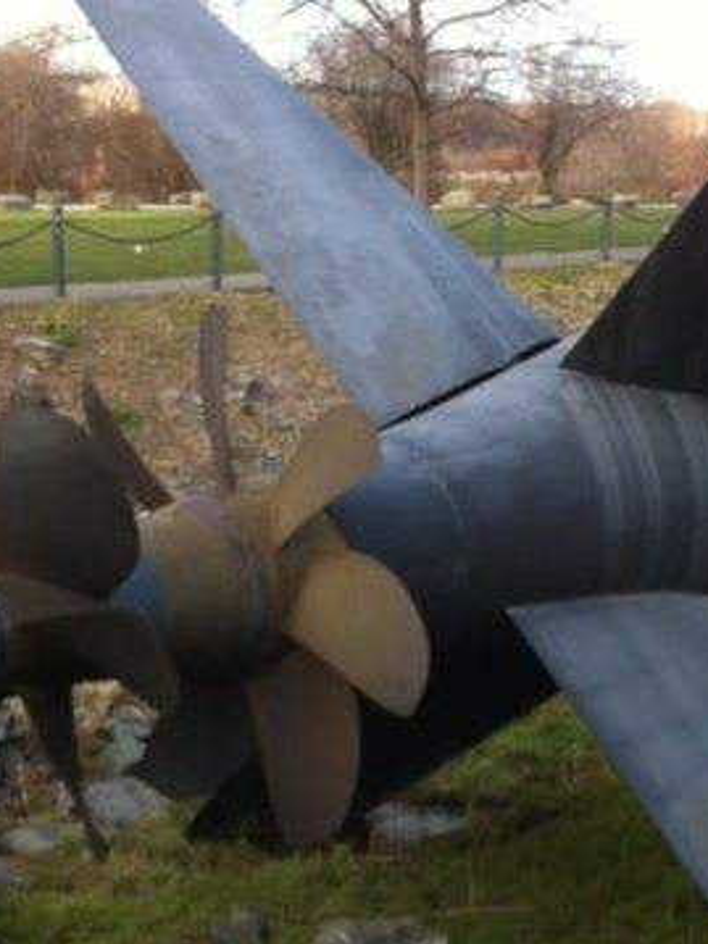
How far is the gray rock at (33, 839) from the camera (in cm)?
859.4
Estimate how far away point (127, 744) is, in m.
9.980
